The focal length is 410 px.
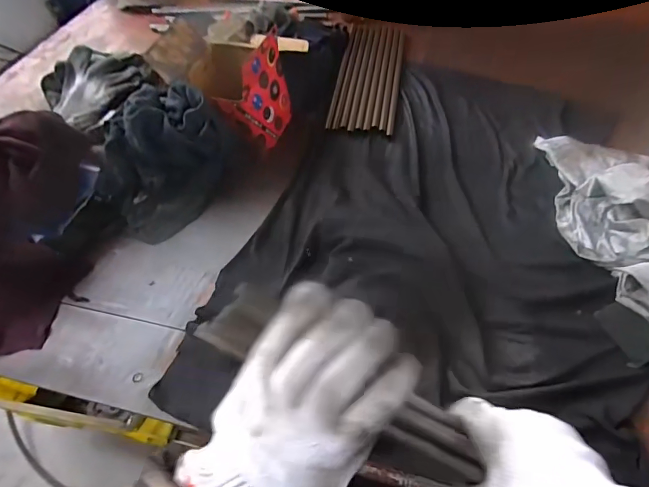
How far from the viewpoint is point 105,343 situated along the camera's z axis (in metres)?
0.552

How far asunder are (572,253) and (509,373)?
7.21 inches

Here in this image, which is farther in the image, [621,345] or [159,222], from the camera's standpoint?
[159,222]

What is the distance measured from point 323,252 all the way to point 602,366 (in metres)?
0.364

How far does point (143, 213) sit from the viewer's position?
65.7 centimetres

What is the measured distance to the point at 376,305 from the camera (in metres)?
0.504

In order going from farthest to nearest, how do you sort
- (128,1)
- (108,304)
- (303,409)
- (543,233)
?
(128,1), (108,304), (543,233), (303,409)

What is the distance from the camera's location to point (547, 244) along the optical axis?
0.517 meters

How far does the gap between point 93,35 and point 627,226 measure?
4.045 ft

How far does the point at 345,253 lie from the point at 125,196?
351 millimetres

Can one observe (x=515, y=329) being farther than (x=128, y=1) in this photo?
No

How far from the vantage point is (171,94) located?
2.108 ft

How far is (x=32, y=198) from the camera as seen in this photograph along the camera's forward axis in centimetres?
61.8

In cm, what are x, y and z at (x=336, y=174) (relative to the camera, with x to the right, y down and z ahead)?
(2.1, -11.1, 65.9)

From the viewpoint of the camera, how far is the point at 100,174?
651mm

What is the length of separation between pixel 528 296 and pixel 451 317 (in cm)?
11.1

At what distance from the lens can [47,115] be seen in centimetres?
66.6

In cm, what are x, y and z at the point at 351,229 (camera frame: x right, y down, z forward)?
(4.1, -2.0, 58.1)

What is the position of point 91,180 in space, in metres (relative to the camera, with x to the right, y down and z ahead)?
(-0.340, -0.092, 0.646)

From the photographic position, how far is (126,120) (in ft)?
2.032

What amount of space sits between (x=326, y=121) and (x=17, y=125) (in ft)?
1.510

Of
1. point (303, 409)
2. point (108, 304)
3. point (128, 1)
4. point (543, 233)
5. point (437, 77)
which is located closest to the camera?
point (303, 409)

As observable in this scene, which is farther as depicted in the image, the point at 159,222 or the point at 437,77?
the point at 437,77
